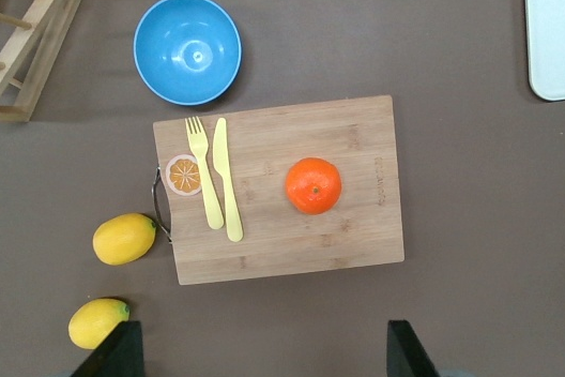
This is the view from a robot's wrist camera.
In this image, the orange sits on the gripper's right.
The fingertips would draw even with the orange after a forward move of 14.3 in.
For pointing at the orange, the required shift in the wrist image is up.
